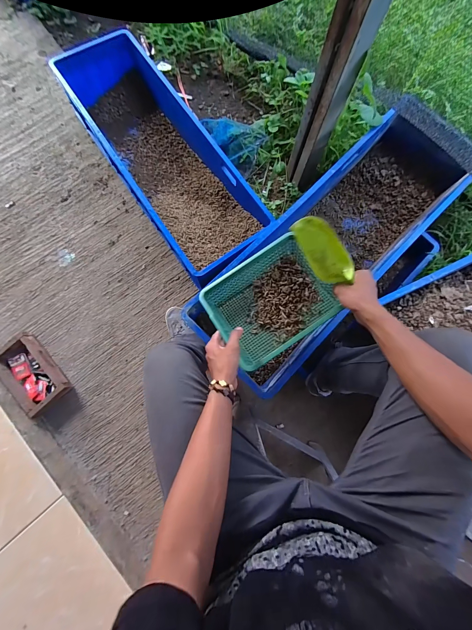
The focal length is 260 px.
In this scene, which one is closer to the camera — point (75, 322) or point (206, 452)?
point (206, 452)

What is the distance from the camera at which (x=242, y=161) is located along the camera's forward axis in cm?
109.1

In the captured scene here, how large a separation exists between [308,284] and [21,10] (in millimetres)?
2026

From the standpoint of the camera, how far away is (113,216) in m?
1.078

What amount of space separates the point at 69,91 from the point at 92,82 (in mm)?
294

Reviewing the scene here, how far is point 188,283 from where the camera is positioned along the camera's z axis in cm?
103.6

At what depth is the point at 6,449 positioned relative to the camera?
81.9 cm

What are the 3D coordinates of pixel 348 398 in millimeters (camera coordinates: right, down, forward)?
(411, 303, 934)

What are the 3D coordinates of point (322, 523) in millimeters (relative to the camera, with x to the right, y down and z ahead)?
(120, 287, 354)

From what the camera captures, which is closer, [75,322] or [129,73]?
[75,322]

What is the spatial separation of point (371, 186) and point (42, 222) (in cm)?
131.6

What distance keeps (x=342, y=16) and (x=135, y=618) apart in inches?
40.60

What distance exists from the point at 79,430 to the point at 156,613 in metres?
0.872

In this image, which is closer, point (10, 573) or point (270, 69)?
point (10, 573)

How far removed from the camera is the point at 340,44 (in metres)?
0.599

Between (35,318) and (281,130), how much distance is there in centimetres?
128.0

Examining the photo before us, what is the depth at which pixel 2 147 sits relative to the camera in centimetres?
113.1

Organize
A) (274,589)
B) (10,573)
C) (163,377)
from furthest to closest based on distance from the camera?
1. (10,573)
2. (163,377)
3. (274,589)

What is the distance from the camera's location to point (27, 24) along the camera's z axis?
126.4 centimetres

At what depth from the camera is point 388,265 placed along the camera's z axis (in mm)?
729

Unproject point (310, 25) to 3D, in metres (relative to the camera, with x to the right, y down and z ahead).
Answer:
(0.311, -1.204, 1.067)

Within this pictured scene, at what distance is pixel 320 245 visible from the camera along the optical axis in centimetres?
46.2

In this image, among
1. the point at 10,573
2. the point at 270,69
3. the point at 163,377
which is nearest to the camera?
the point at 163,377
